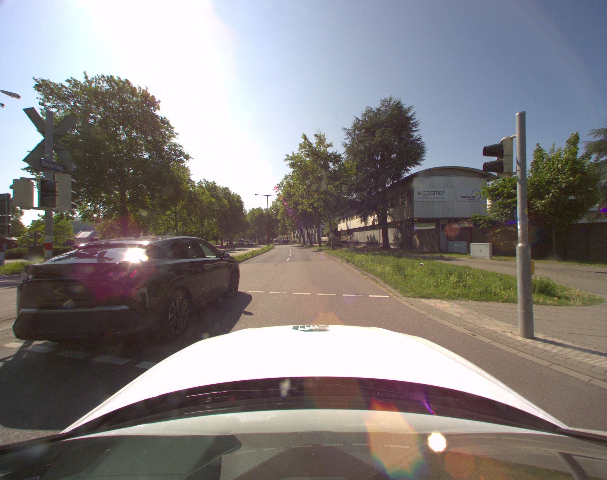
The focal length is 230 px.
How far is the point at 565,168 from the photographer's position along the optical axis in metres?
13.1

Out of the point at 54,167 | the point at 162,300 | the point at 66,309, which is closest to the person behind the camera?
the point at 66,309

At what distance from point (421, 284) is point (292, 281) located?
13.6ft

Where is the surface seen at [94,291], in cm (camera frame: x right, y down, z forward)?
(-228, 56, 243)

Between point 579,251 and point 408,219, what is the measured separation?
16071mm

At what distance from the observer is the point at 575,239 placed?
49.1ft

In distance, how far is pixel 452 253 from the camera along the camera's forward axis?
19005mm

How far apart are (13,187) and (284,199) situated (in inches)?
1231

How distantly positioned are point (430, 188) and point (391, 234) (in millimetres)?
8885

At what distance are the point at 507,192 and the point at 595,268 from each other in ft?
21.1

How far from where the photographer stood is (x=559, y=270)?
9834 millimetres

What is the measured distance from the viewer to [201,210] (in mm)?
36017

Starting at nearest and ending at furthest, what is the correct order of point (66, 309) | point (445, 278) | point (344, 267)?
1. point (66, 309)
2. point (445, 278)
3. point (344, 267)

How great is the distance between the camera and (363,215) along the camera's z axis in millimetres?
28996

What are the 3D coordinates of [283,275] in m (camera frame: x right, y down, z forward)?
(-1.02, 1.53, 9.62)

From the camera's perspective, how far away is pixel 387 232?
28.9 meters

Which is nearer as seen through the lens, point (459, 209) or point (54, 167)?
point (54, 167)

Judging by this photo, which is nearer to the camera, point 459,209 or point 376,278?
point 376,278

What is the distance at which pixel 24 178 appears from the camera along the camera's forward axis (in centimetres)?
458

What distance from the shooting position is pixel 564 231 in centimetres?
1452

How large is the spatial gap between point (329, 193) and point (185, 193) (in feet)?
56.5

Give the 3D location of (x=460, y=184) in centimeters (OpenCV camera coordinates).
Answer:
(1778, -616, 2638)

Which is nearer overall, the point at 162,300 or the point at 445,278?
the point at 162,300
